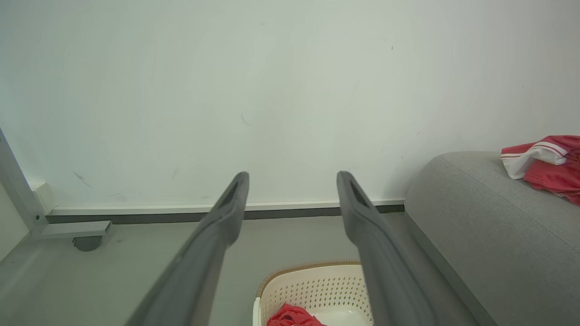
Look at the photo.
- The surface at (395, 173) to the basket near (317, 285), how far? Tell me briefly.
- About 0.506 m.
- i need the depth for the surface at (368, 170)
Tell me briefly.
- Close to 0.773 m.
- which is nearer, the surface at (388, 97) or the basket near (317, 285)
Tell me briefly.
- the basket near (317, 285)
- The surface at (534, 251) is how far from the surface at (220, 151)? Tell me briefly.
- Around 0.740 m.
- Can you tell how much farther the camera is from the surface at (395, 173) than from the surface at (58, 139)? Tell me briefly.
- I'd say 0.272 m.
